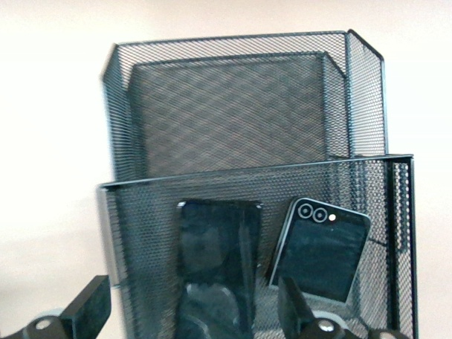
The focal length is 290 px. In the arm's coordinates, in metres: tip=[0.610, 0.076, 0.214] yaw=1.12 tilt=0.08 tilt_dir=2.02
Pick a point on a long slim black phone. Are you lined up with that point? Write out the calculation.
Long slim black phone: pixel (218, 260)
Spot straight below the gripper: (197, 245)
Error right in the image ≈ 0.017 m
Error up in the image ≈ -0.014 m
Image right, in the arm's axes = (cos(yaw), sin(yaw)) = (cos(1.12), sin(1.12)) = (0.436, 0.900)
Image up, in the arm's axes = (-sin(yaw), cos(yaw)) = (-0.900, 0.436)
Move = error right · image right + error up · image up = 0.017 · (0.436, 0.900) + (-0.014) · (-0.900, 0.436) = (0.020, 0.009) m
New position = tip + move = (0.610, 0.076) + (0.020, 0.009) = (0.630, 0.085) m
Length of the move = √(0.020² + 0.009²) = 0.022 m
Lined up (within 0.02 m)? 0.022 ≥ 0.02, so no
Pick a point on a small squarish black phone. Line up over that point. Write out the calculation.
Small squarish black phone: pixel (323, 249)
Spot straight below the gripper: (197, 245)
Error right in the image ≈ 0.105 m
Error up in the image ≈ -0.006 m
Image right, in the arm's axes = (cos(yaw), sin(yaw)) = (cos(1.12), sin(1.12)) = (0.436, 0.900)
Image up, in the arm's axes = (-sin(yaw), cos(yaw)) = (-0.900, 0.436)
Move = error right · image right + error up · image up = 0.105 · (0.436, 0.900) + (-0.006) · (-0.900, 0.436) = (0.051, 0.092) m
New position = tip + move = (0.610, 0.076) + (0.051, 0.092) = (0.661, 0.168) m
Length of the move = √(0.051² + 0.092²) = 0.105 m
Lined up before moving (within 0.02 m)? 0.105 ≥ 0.02, so no
